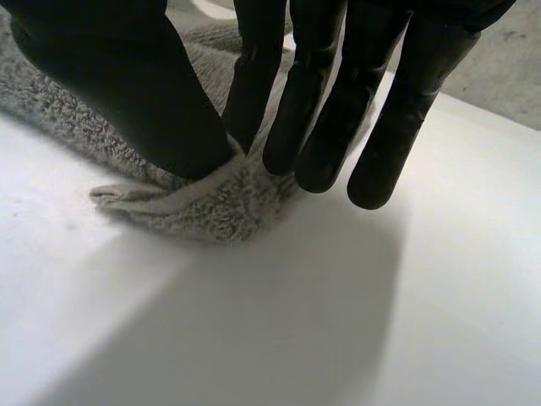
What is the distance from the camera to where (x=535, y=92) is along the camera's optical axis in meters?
0.506

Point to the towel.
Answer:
(212, 212)

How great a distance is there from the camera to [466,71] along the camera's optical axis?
535mm

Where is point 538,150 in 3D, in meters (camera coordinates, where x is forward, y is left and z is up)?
(0.463, -0.380, 0.069)

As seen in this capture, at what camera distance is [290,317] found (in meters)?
0.206

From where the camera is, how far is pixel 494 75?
0.520 meters

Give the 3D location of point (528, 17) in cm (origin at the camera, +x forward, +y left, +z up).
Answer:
(47.5, -37.5, 26.3)

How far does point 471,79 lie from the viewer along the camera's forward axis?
0.535 metres

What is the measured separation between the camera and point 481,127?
476 mm

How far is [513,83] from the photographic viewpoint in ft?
1.684

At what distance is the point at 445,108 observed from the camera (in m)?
0.496
